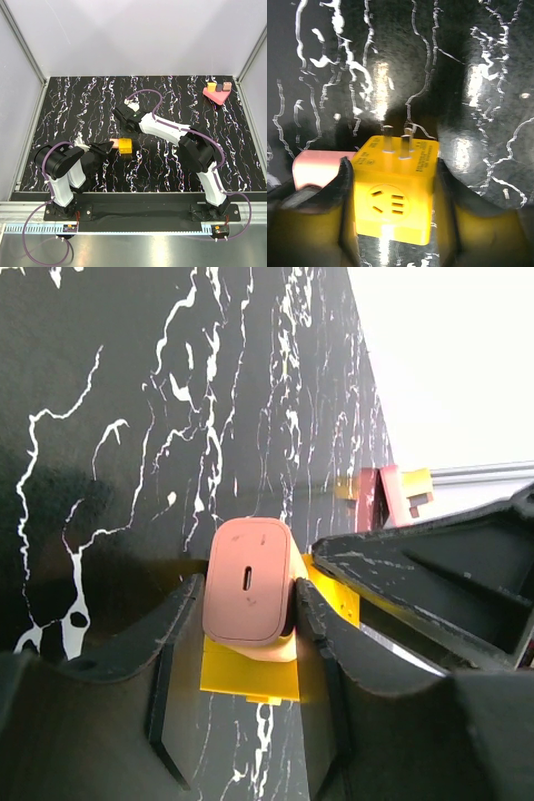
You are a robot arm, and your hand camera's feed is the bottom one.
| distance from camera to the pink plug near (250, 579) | 13.7 centimetres. |
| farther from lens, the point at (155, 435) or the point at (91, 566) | The point at (155, 435). |
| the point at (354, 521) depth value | 51.1 centimetres. |
